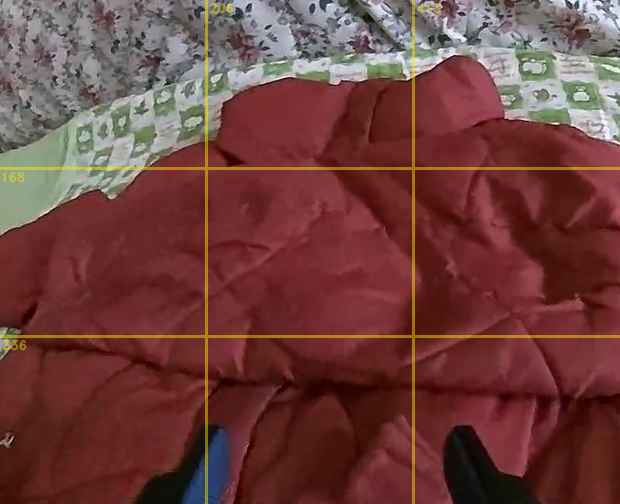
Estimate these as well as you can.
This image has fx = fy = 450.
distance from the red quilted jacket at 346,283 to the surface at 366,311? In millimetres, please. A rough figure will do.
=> 21 millimetres
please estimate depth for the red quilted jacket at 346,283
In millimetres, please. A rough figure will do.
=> 222 millimetres
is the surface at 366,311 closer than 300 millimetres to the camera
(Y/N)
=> Y
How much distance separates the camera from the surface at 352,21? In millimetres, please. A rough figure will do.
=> 455 millimetres
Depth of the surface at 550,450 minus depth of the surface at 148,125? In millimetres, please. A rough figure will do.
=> -408 millimetres
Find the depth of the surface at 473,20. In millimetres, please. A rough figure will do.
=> 418 millimetres
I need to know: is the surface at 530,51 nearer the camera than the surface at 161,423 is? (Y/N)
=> N
